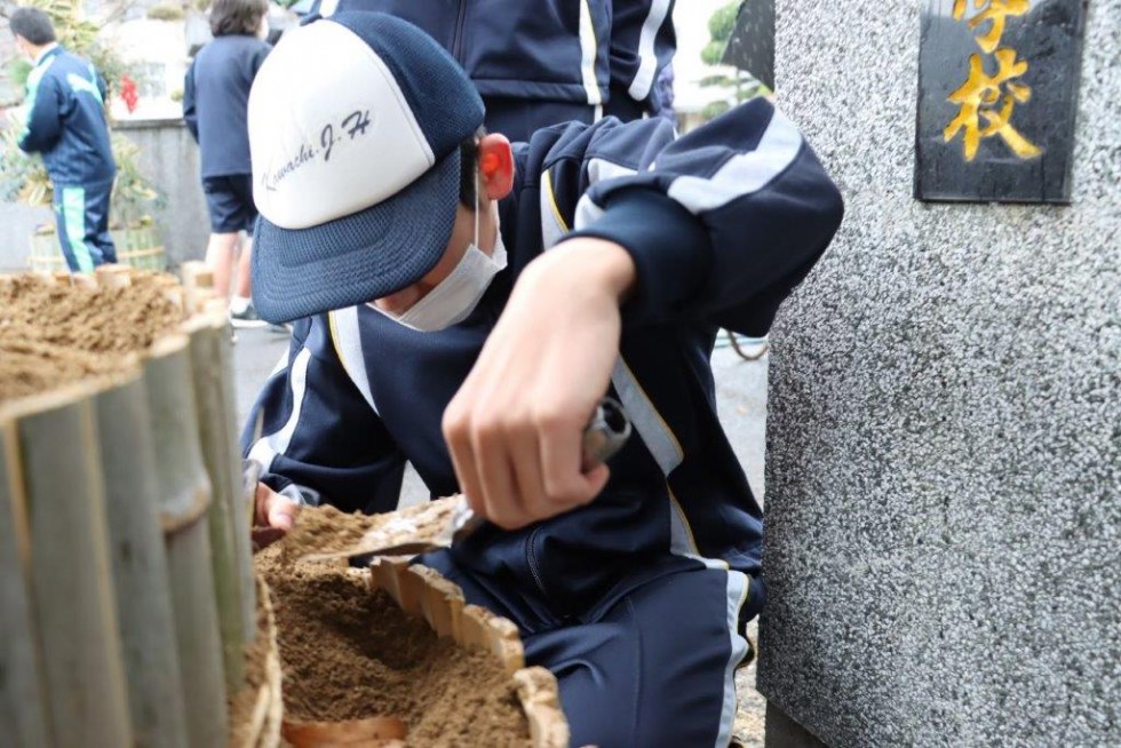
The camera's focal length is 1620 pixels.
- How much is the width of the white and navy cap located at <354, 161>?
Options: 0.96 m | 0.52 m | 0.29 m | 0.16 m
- 0.16 m
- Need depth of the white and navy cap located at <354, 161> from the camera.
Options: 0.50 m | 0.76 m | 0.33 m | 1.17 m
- 1.17 m
